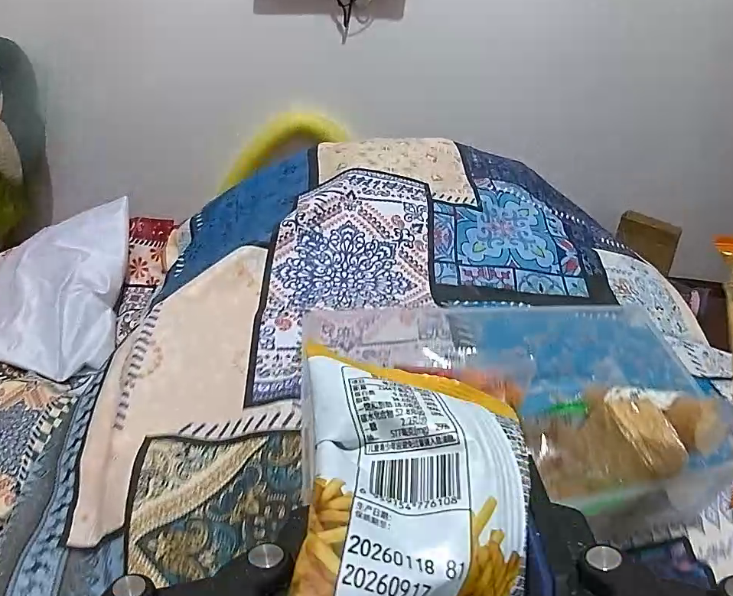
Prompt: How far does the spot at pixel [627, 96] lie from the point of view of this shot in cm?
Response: 125.9 cm

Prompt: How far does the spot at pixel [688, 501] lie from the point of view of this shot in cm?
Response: 21.9 cm

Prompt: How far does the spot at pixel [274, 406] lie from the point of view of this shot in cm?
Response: 33.3 cm

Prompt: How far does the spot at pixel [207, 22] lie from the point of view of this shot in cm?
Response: 113.1 cm

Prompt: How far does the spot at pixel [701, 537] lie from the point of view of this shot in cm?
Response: 23.0 cm

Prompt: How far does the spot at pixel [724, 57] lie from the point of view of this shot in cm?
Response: 113.0 cm

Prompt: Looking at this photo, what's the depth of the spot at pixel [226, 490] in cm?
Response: 27.9 cm

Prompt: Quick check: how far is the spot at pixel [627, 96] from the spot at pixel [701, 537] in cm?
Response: 145.6 cm

